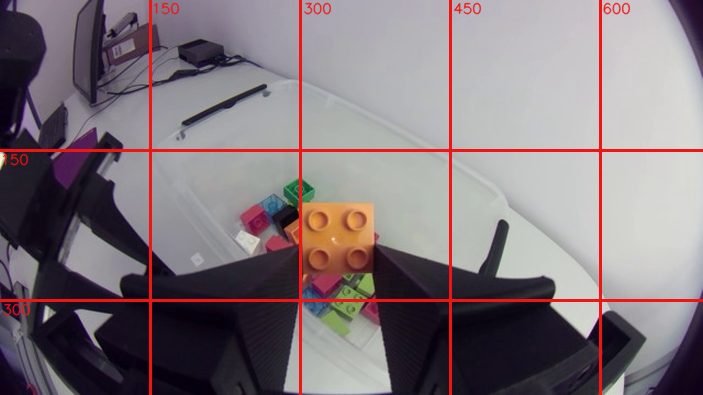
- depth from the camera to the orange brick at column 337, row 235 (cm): 10.3
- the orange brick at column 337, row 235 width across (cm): 3.0
